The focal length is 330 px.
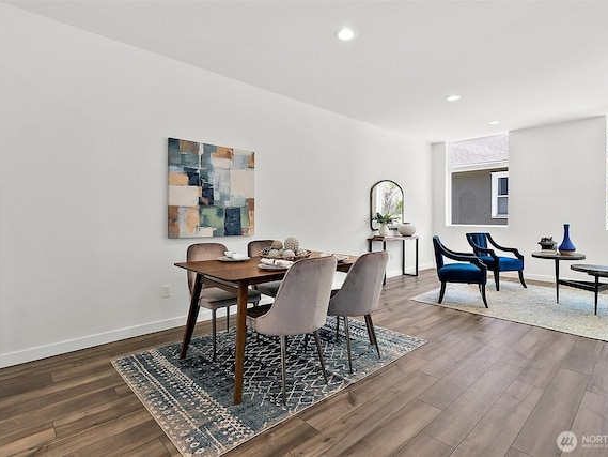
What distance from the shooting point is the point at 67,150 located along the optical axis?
9.14 feet

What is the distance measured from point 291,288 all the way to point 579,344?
2.71 m

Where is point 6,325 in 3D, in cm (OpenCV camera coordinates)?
(-223, 73, 256)

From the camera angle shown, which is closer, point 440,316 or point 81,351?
point 81,351

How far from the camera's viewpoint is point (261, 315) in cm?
222

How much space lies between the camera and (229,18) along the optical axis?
8.58 feet

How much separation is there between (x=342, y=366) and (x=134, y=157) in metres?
2.57

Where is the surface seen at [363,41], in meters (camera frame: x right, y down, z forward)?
(0.52, -1.63, 2.88)

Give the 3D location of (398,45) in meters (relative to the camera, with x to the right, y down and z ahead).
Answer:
(0.84, -1.63, 2.94)

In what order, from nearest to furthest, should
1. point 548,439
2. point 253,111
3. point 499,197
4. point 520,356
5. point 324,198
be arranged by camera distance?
1. point 548,439
2. point 520,356
3. point 253,111
4. point 324,198
5. point 499,197

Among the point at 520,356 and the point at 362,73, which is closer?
the point at 520,356

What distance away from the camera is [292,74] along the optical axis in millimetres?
3606

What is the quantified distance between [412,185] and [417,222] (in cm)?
73

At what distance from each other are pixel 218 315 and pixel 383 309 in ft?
6.22

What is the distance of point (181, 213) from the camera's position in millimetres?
3350

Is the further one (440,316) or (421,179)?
(421,179)

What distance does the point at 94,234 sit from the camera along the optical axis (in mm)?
2908

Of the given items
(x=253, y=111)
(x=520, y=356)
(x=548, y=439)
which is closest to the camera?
(x=548, y=439)

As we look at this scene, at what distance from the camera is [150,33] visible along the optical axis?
286cm

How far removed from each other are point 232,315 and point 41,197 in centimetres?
202

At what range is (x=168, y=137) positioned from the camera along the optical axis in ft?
10.8

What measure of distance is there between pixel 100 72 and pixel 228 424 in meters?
2.98

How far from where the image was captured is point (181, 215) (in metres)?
3.35
